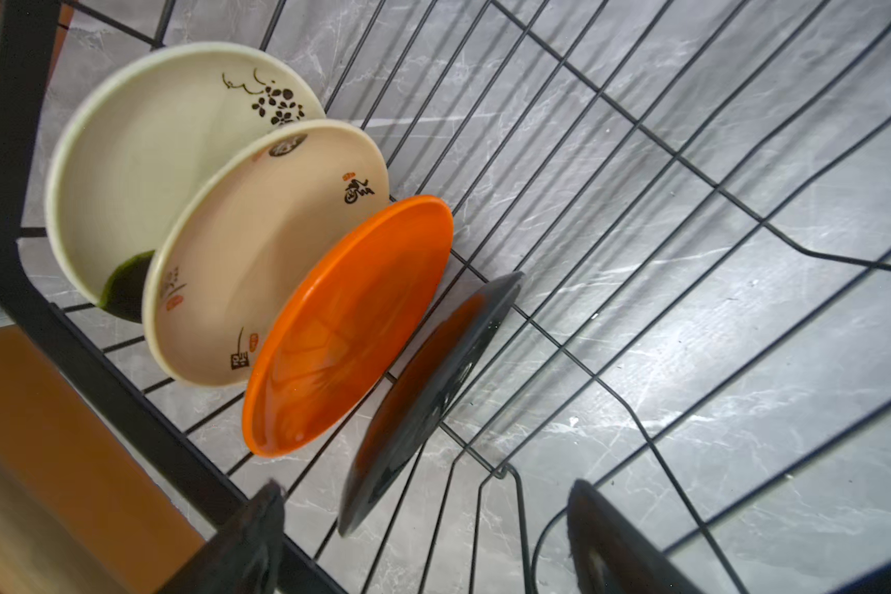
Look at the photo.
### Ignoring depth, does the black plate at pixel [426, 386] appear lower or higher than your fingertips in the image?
Higher.

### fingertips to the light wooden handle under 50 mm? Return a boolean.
False

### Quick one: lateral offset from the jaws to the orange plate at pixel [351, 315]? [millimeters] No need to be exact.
Left: 38 mm.

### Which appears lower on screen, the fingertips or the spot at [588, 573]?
The spot at [588, 573].

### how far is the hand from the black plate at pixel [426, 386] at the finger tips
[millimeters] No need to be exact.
Around 36 mm.

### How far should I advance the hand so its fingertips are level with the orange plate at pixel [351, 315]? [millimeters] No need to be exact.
Around 104 mm.

